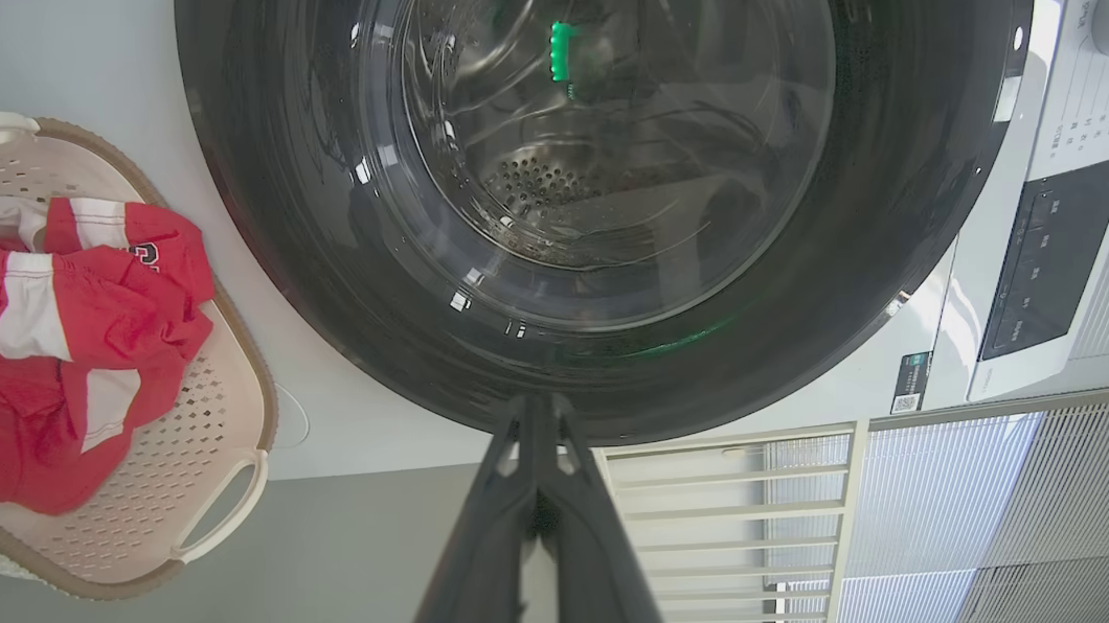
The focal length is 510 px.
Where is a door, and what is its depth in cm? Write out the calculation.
Pixel: (913, 223)
Opposite edges: (226, 202), (973, 202)
Apparent span = 973 - 226 = 747 px
True span ≈ 48.9 cm
Distance = focal length · true span / apparent span = 510 · 48.9 / 747 = 33.4 cm
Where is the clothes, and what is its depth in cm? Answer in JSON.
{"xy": [24, 358], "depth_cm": 29.7}
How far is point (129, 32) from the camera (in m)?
0.34
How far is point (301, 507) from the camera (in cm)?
71.4
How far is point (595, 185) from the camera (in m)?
0.39
